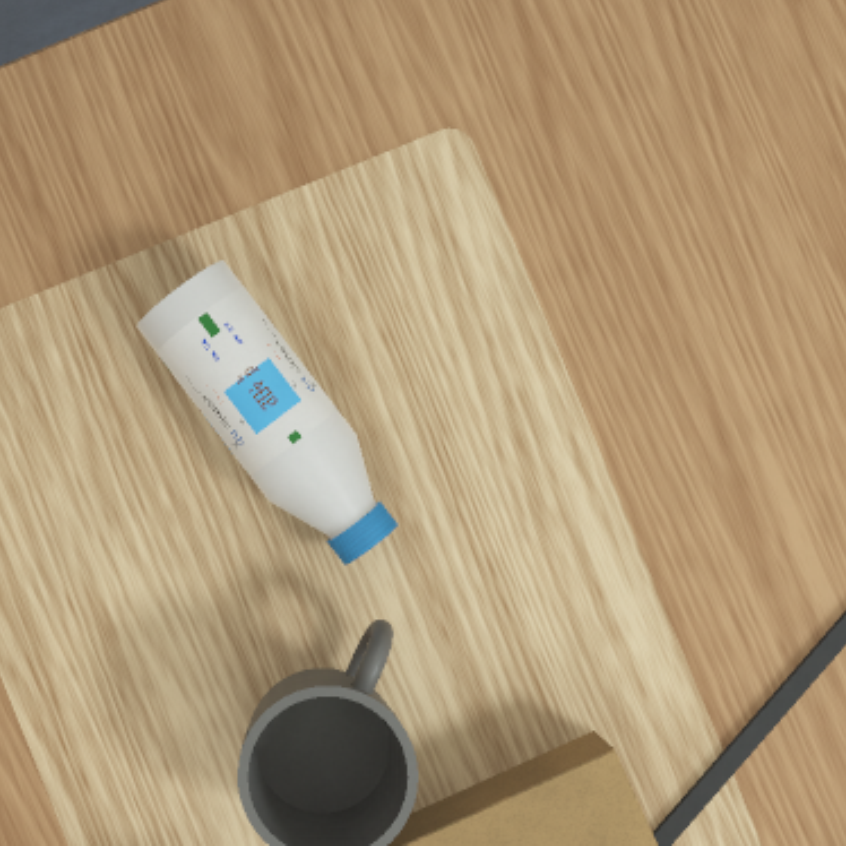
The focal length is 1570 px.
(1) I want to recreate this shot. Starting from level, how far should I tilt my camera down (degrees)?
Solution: 84
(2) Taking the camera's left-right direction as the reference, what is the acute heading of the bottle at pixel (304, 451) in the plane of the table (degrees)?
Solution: 53
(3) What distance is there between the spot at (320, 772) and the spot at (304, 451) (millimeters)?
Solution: 154
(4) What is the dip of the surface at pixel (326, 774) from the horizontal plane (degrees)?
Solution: 0
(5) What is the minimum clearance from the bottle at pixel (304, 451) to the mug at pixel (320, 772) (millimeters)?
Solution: 27
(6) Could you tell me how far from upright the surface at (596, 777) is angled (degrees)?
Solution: 90
